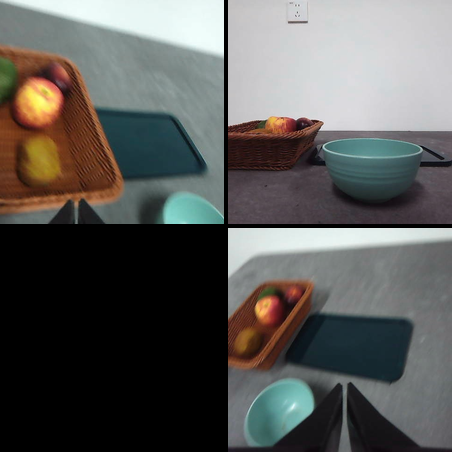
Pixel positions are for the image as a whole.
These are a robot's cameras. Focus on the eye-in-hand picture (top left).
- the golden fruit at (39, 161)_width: 5.3 centimeters
